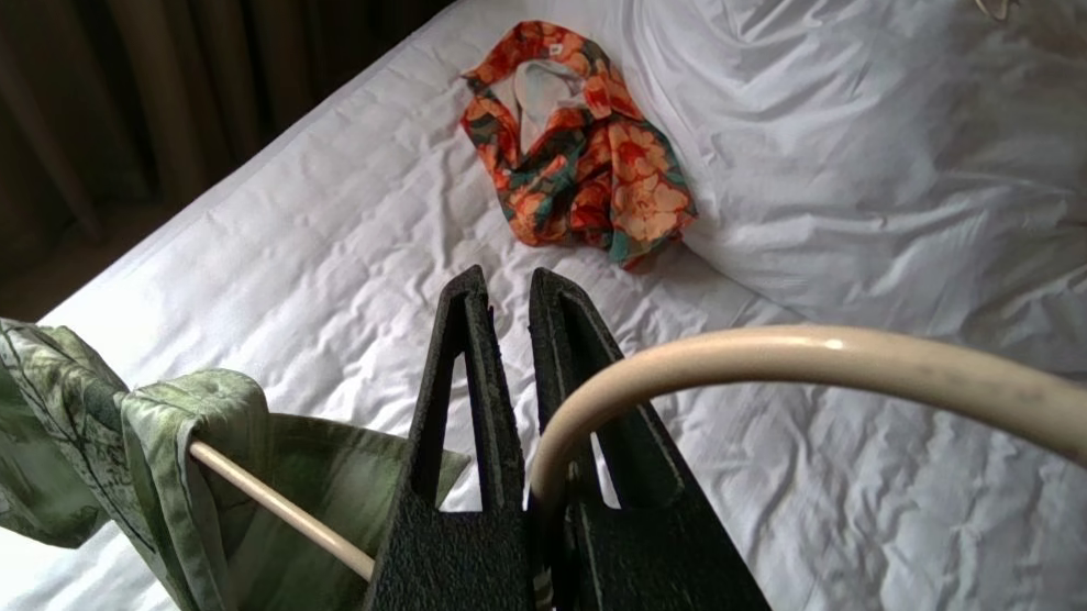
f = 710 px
I'd like to know which is nearer the camera: the white duvet near x=927, y=537 or the orange patterned garment near x=575, y=155. Answer in JSON.
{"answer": "white duvet"}
Any idea how wide the orange patterned garment near x=575, y=155 is? [centimeters] Answer in JSON.
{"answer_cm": 22.3}
What distance separates the pillow near x=908, y=120 from the camera? [centimeters] Answer in JSON.
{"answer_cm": 78.6}
